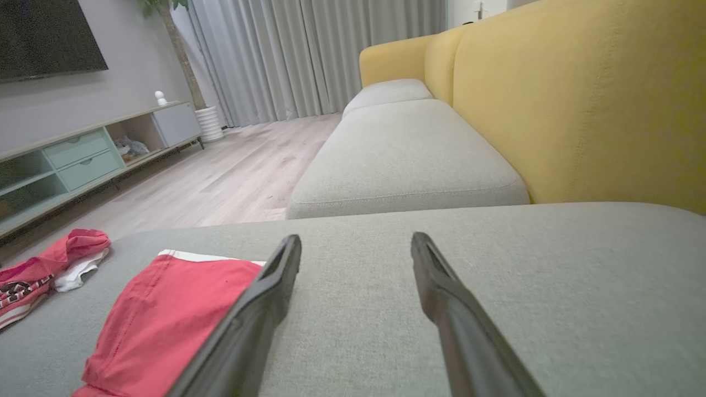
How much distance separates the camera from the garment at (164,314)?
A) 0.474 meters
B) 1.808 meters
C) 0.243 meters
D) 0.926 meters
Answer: C) 0.243 meters
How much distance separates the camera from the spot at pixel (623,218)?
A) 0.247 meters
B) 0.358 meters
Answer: B) 0.358 meters
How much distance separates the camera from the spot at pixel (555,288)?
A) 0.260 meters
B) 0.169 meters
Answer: A) 0.260 meters
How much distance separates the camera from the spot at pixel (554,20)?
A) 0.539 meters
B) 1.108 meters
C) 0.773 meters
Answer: A) 0.539 meters
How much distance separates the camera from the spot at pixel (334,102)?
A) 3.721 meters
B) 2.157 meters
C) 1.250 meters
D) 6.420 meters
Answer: A) 3.721 meters
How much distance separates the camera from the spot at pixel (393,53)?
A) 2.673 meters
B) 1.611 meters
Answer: A) 2.673 meters
